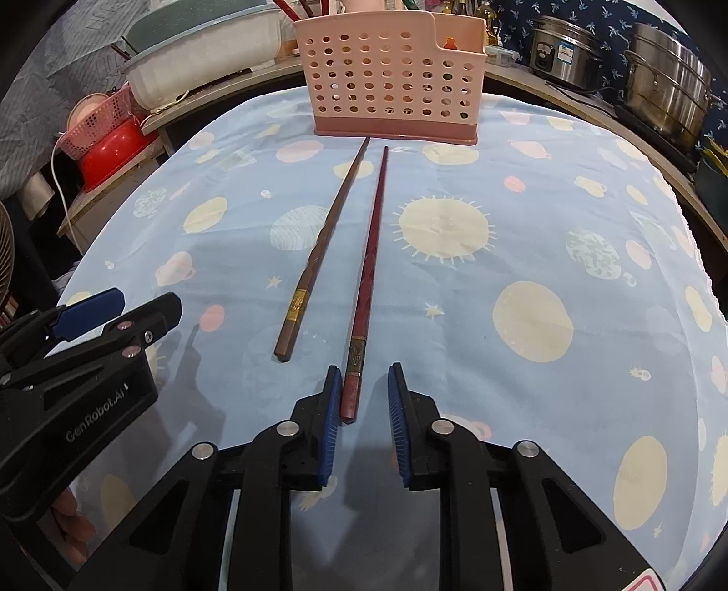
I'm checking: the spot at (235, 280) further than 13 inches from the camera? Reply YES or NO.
NO

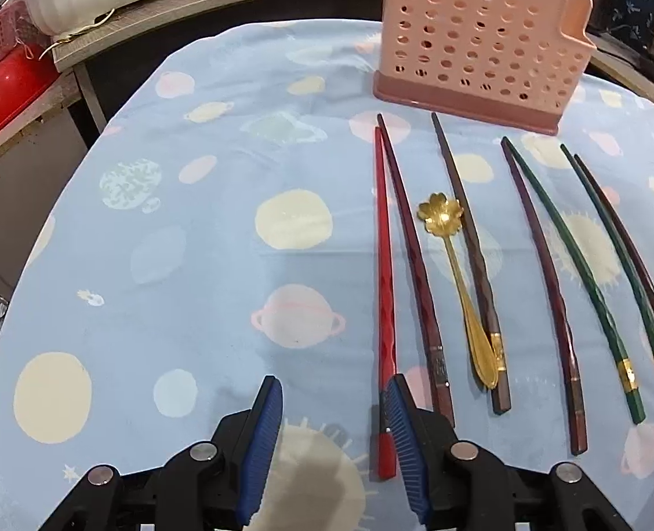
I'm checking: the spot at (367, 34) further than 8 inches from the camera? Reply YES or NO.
YES

